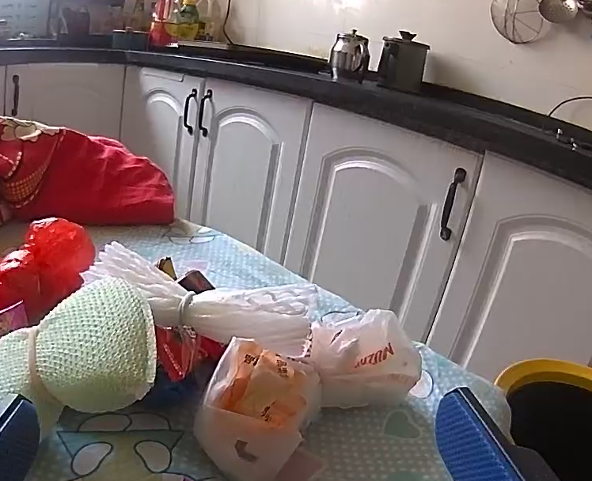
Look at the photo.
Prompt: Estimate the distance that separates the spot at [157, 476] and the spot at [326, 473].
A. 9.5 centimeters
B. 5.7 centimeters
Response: A

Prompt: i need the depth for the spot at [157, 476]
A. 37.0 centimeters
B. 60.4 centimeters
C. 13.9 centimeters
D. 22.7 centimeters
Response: D

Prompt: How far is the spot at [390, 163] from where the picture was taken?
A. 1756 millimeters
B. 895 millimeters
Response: B

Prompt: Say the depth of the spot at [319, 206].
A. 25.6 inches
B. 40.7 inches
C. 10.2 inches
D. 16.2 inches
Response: B

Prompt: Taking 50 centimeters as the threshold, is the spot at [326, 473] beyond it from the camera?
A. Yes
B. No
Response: B

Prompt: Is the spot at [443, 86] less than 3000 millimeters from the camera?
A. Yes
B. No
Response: A

